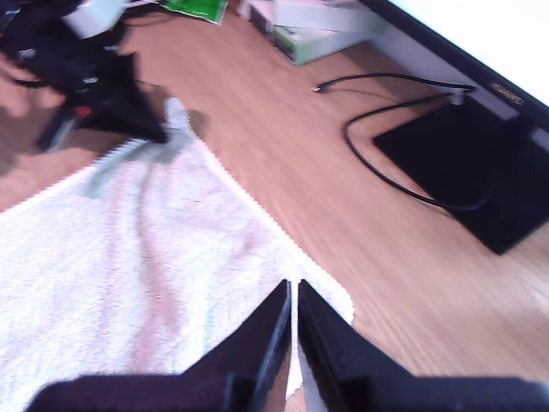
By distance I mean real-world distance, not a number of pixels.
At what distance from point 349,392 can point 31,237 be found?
352 mm

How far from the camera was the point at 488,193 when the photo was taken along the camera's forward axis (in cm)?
41.9

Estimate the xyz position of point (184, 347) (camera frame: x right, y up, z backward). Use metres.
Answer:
(-0.065, -0.103, -0.302)

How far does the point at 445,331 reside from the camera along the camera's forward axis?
0.328 meters

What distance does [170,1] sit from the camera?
23.27 inches

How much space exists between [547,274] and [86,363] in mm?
392

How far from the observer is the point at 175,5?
59.0 centimetres

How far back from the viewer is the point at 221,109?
47.7 centimetres

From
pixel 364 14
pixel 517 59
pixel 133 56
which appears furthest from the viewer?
pixel 364 14

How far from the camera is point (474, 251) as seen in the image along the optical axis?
1.254 ft

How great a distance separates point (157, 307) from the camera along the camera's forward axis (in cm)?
31.9

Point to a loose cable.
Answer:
(375, 171)

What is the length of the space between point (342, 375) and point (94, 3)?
30.1 cm

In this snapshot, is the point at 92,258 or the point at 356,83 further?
the point at 356,83

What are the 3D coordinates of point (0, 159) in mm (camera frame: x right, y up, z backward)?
(-258, 44, -398)

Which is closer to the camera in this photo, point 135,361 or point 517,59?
point 135,361

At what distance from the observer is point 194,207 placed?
0.384 m

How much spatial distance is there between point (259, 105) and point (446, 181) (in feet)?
0.745
